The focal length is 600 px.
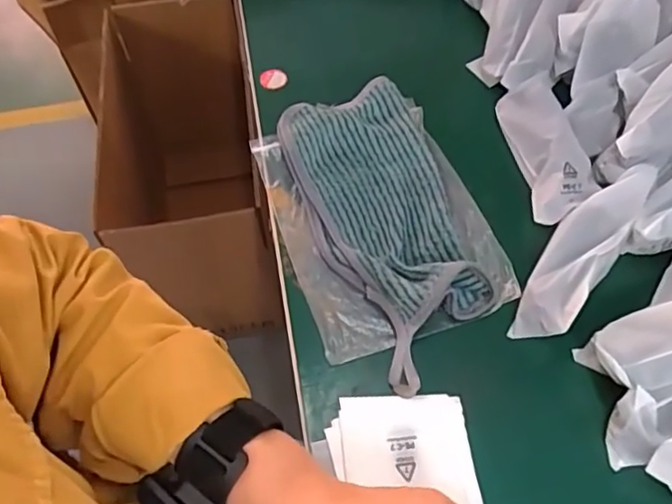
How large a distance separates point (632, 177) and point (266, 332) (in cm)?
89.2

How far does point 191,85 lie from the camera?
130.0 centimetres

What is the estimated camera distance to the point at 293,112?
0.491 metres

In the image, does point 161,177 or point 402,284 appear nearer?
point 402,284

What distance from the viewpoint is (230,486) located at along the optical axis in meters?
0.300

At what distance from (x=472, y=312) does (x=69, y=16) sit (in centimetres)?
116.5

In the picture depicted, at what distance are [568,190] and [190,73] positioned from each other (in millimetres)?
1026

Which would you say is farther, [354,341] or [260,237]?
[260,237]

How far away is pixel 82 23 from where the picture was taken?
1.238 metres

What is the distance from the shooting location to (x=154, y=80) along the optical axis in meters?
1.296

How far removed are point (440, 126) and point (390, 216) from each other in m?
0.139

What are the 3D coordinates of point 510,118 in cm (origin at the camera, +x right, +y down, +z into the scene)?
(14.3, -10.9, 49.2)

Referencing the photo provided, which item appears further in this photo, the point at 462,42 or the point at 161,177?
the point at 161,177

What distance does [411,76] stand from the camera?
23.17 inches

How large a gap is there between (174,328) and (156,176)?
1144 millimetres

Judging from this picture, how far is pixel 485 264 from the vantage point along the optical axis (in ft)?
1.405

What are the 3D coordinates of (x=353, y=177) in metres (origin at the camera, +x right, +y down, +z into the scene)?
(0.014, -0.059, 0.481)

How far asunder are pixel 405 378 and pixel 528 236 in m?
0.145

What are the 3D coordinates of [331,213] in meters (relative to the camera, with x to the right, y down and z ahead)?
(-0.003, -0.030, 0.465)

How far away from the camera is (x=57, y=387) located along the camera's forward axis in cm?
32.0

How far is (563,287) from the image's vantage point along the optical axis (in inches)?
15.72

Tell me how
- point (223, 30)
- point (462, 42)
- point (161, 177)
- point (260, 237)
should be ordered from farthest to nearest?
point (161, 177) → point (223, 30) → point (260, 237) → point (462, 42)

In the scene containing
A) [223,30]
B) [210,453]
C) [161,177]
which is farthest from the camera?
[161,177]
